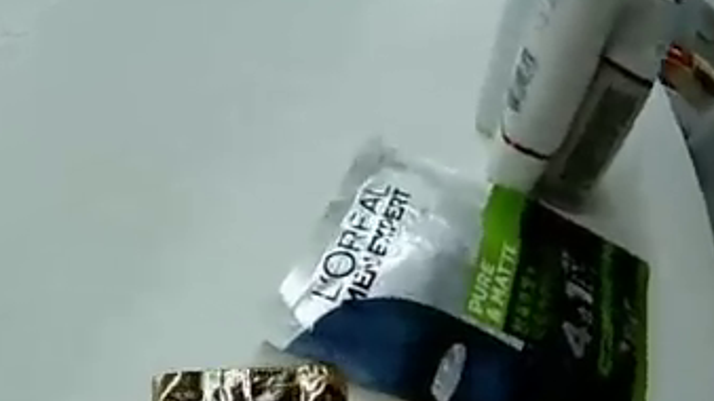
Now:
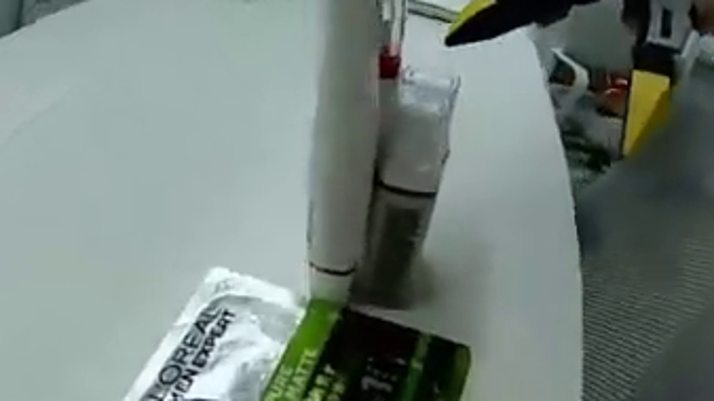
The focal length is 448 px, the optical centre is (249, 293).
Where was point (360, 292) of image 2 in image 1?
[543, 187]
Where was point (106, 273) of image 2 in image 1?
[222, 137]
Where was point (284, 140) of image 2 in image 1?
[405, 26]
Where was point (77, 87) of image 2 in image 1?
out of view
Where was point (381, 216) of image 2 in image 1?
[596, 99]
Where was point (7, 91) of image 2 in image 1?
out of view
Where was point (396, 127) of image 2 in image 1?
[634, 6]
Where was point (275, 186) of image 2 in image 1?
[412, 68]
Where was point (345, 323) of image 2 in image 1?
[535, 220]
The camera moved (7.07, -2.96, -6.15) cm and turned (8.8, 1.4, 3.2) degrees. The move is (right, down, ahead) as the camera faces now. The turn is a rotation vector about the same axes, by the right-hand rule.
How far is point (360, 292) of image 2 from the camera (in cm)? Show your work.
Same point in image 1: (543, 187)
Lens distortion: too large to triangulate
Depth ≈ 24.3 cm
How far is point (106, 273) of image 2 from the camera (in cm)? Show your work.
Same point in image 1: (222, 137)
Lens distortion: too large to triangulate
Depth ≈ 28.0 cm
